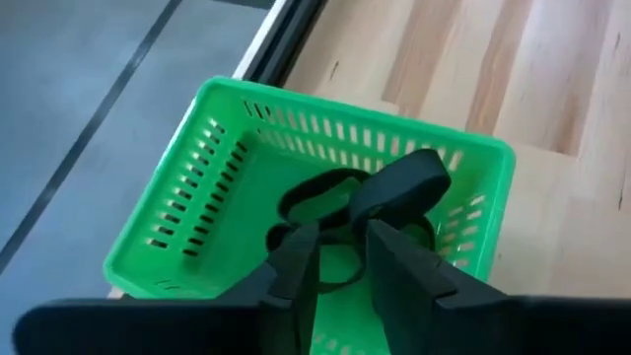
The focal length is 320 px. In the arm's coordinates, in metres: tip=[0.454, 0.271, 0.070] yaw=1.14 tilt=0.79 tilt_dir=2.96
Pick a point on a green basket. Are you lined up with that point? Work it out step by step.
Green basket: at (263, 136)
Spot straight below the gripper: (368, 265)
Gap right in the picture ≈ -0.059 m
Gap up in the picture ≈ 0.078 m
Picture right, in the arm's axes = (cos(yaw), sin(yaw)) = (cos(1.14), sin(1.14)) = (0.418, 0.909)
Picture up, in the arm's axes = (-sin(yaw), cos(yaw)) = (-0.909, 0.418)
Move = gap right * picture right + gap up * picture up = -0.059 * (0.418, 0.909) + 0.078 * (-0.909, 0.418) = (-0.096, -0.021) m
New position = tip + move = (0.454, 0.271) + (-0.096, -0.021) = (0.358, 0.250) m
Distance to move = sqrt((-0.096)^2 + (-0.021)^2) = 0.098 m
Lined up (within 0.02 m)? 0.098 >= 0.02, so no
